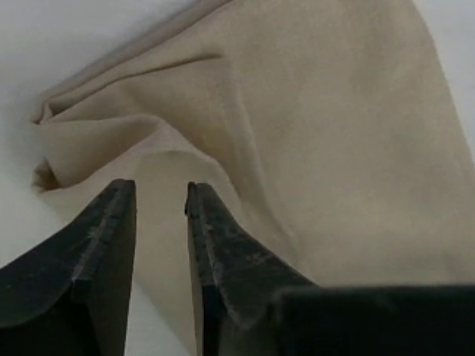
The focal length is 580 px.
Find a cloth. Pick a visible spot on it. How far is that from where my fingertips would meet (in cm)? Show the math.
Where the fingertips would meet: at (160, 192), depth ≈ 14.9 cm
Cloth: at (293, 91), depth ≈ 25.9 cm
Forward = object depth − fingertip depth = 25.9 − 14.9 = 11.0 cm
Right of the fingertips ≈ 5.6 cm
Down from the fingertips ≈ -3.4 cm
Total distance = √(forward² + right² + down²) = √(11.0² + 5.6² + (-3.4)²) = 12.8 cm
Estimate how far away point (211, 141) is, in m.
0.255
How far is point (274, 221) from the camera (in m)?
0.279
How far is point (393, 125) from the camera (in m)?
0.281
